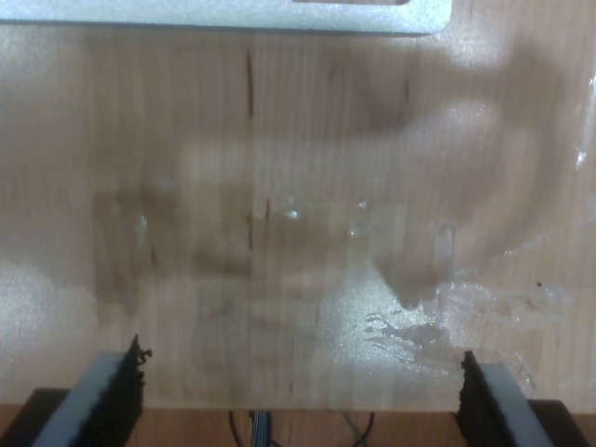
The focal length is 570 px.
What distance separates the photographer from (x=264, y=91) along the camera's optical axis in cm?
15.0

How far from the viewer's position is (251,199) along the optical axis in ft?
0.52

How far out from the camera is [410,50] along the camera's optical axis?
14.8 centimetres

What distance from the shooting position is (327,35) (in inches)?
5.74

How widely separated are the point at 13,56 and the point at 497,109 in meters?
0.13

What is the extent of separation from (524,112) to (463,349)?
0.07 metres

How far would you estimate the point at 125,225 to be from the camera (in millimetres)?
159

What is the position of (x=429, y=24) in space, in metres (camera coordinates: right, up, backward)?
(0.031, 0.048, -0.140)

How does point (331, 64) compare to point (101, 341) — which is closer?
point (331, 64)

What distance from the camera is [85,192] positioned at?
0.511 ft

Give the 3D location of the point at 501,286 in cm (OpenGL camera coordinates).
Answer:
(5.8, -1.9, -16.8)

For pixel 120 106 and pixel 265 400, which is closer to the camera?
pixel 120 106

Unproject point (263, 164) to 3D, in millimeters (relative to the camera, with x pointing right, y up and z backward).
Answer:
(-11, 16, -155)

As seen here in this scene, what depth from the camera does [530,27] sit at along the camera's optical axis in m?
0.15

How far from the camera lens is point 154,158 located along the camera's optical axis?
154 mm

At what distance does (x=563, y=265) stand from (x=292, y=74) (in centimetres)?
9.6

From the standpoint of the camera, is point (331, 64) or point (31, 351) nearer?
point (331, 64)

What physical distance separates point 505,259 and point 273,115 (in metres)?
0.08

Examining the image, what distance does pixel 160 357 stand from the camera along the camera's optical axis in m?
0.17
